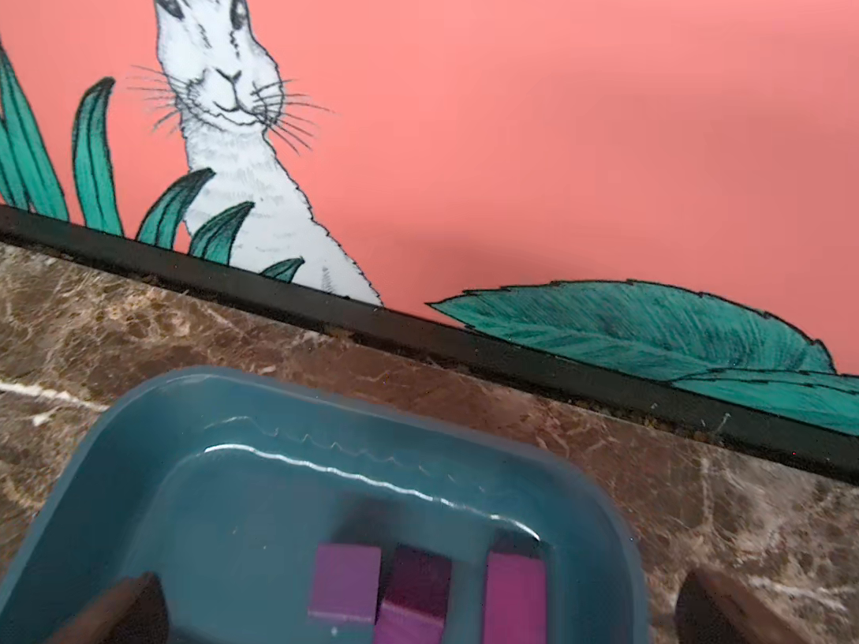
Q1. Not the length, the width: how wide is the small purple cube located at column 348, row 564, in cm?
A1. The physical width of the small purple cube located at column 348, row 564 comes out to 2.9 cm.

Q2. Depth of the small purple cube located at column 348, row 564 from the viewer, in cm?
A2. In this image, the depth of the small purple cube located at column 348, row 564 is roughly 24.2 cm.

